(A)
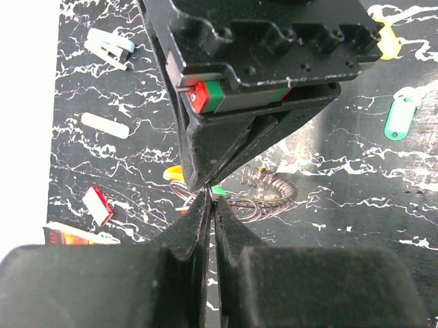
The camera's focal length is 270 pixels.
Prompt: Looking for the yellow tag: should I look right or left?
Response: right

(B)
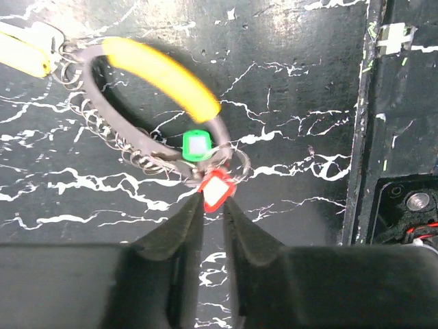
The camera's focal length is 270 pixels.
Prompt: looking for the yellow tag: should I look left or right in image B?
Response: left

